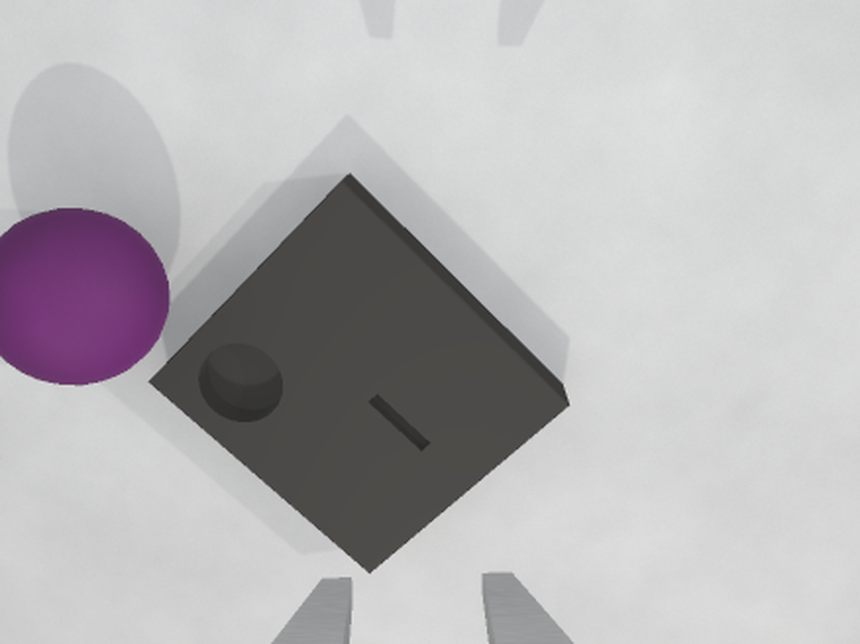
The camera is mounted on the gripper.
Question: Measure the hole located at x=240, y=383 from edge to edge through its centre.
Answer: 2.9 cm.

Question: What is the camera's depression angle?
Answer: 72°.

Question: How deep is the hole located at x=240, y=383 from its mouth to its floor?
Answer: 1.0 cm.

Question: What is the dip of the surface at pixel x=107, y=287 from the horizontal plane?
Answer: 50°.

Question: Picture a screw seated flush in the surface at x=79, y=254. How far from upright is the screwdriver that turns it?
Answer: 51°.

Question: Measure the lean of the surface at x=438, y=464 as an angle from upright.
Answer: 90°.

